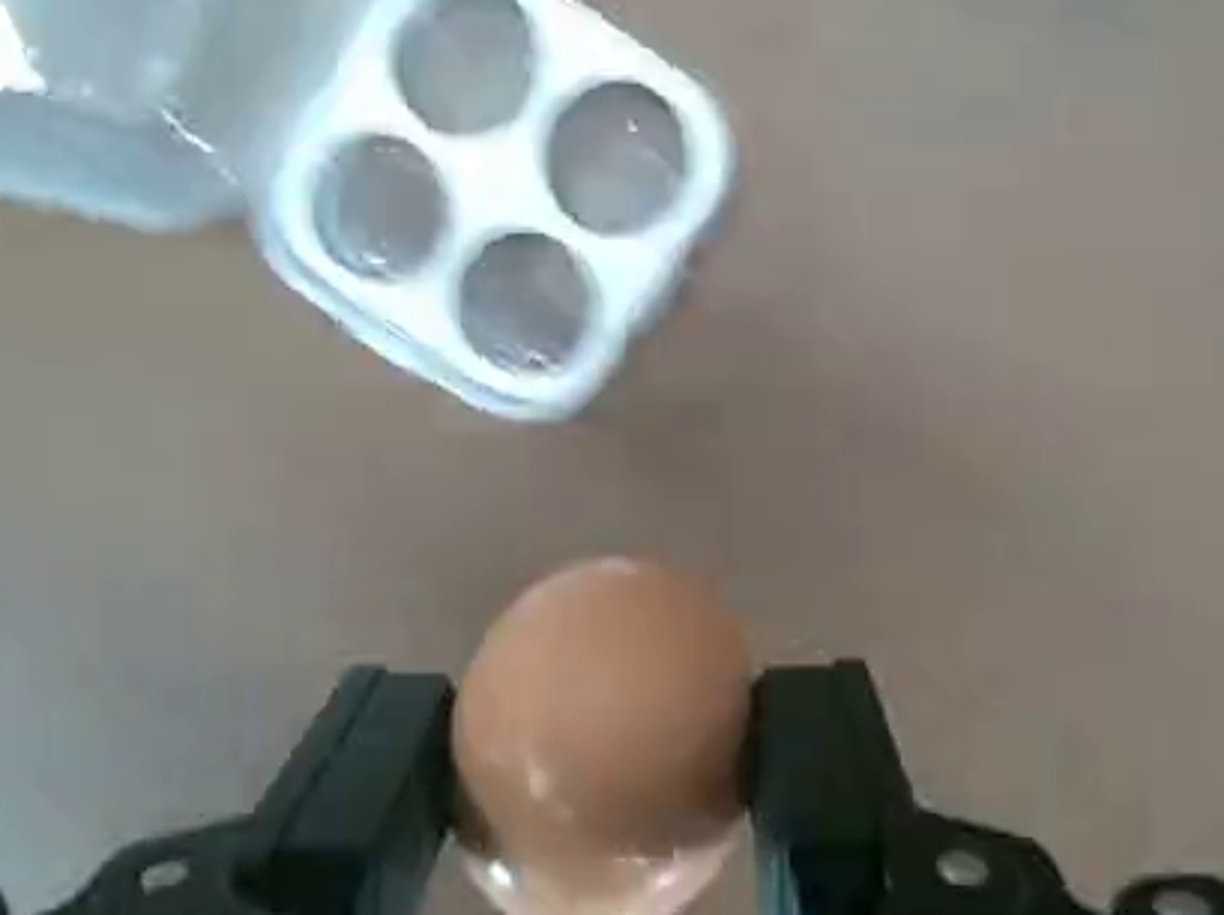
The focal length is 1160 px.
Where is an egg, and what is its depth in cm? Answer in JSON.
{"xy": [603, 701], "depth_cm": 12.4}
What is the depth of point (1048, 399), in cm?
33.7
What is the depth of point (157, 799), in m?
0.382
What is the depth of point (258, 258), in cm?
34.2
